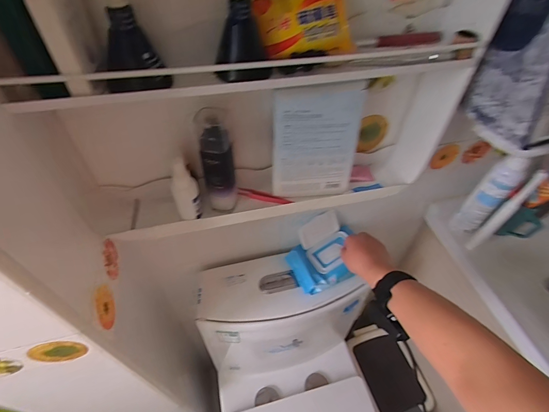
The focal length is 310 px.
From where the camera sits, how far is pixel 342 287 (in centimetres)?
62.3

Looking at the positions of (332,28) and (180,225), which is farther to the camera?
(180,225)

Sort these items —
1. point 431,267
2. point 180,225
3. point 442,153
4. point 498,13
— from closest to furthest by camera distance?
point 498,13 < point 180,225 < point 442,153 < point 431,267

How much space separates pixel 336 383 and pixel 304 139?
698 millimetres

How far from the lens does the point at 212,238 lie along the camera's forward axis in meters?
0.807

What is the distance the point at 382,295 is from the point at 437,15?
390mm

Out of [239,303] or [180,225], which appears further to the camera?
[239,303]

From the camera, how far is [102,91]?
30.5 cm

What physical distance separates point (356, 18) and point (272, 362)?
2.775ft

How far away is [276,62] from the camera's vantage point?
33.6cm

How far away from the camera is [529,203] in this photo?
1.957 feet

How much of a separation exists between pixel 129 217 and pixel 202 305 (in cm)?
25.5

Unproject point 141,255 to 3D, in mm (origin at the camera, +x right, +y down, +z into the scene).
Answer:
(-306, 115, 705)

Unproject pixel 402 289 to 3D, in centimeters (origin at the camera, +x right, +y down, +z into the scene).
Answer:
(17.9, 11.8, 43.0)

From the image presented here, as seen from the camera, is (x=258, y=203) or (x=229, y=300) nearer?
(x=258, y=203)

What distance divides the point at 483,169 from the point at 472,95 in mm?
257

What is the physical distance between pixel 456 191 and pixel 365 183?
282mm

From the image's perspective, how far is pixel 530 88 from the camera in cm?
33.0

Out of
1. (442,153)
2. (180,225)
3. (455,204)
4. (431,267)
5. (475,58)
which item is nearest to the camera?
(475,58)

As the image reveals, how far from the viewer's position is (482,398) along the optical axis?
0.290 meters

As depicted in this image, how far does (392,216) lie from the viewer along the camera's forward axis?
84.6 cm

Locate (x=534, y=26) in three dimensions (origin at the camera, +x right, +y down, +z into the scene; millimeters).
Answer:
(259, -179, 305)

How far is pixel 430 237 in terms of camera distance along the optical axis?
2.474ft
